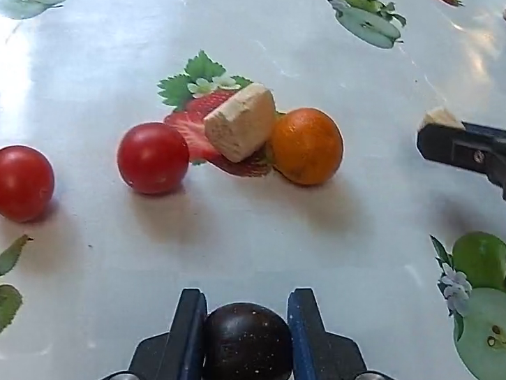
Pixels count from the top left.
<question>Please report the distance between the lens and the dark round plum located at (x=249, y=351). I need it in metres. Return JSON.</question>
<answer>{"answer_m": 0.103}</answer>
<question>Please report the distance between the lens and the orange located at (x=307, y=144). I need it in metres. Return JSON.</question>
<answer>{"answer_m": 0.193}</answer>
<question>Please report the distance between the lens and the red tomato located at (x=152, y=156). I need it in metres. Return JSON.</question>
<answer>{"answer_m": 0.176}</answer>
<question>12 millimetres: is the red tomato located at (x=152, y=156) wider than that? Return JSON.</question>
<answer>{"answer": true}</answer>
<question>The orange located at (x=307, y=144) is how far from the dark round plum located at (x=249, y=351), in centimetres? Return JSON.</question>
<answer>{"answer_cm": 11.3}</answer>
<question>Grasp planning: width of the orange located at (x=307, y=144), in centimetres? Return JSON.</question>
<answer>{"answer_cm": 3.5}</answer>
